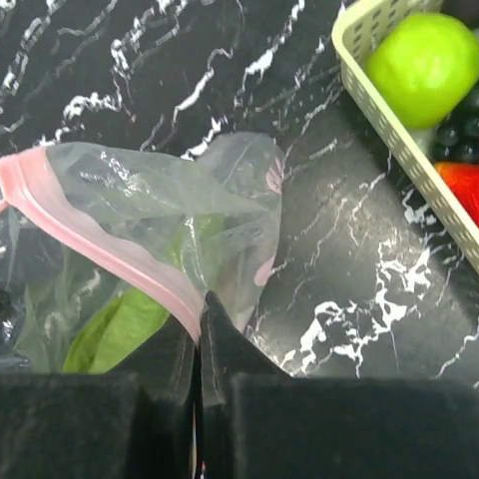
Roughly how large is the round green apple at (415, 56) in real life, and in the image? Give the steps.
Real size ≈ 6.6 cm
Opposite edges: (391, 32), (460, 100)
Size in the image = √((460 − 391)² + (100 − 32)²) = 97 px
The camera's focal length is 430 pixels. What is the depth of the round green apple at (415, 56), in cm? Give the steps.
Depth = focal length × real size ÷ size in the image = 430 × 6.6 ÷ 97 = 29.3 cm
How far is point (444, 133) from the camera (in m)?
0.322
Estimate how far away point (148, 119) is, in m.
0.423
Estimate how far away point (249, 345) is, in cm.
9.5
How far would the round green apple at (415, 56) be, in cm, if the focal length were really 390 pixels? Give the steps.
Depth = focal length × real size ÷ size in the image = 390 × 6.6 ÷ 97 = 26.5 cm
